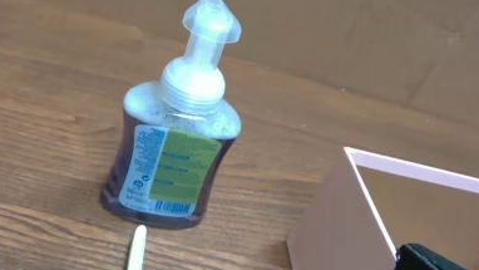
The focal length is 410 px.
1. Say whether the arm needs to shift left or right to align with the green toothbrush.
left
2. Do we move right or left to line up with the bottle?
left
3. Give the along-axis distance from the fingertip plane to the bottle.
158 millimeters
4. Given the gripper's current pointing direction, how far ahead of the fingertips is the green toothbrush?
144 millimeters
